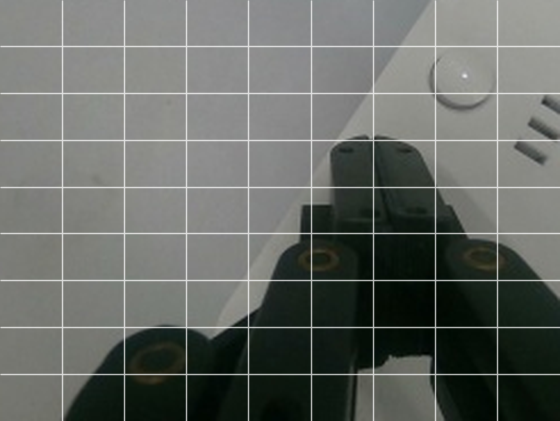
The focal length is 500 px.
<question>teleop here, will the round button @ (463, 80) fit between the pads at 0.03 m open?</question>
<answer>Yes.</answer>
